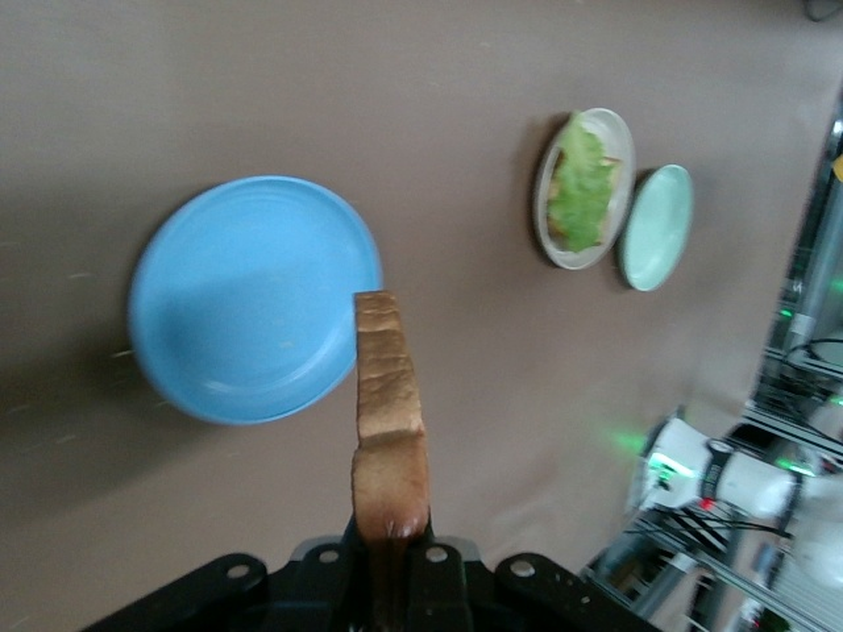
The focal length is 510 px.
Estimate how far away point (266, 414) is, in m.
0.43
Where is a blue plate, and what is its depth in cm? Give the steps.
Location: (249, 295)
Edges: (207, 420), (294, 177)
Size in pixels = sqrt((294 - 207)**2 + (420 - 177)**2) = 258 px
Physical size ~ 19.7 cm
Depth = focal length * physical size / size in pixels = 510 * 19.7 / 258 = 38.9 cm
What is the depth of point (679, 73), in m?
0.75
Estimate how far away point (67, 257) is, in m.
0.32
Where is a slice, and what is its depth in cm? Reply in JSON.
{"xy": [386, 435], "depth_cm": 13.5}
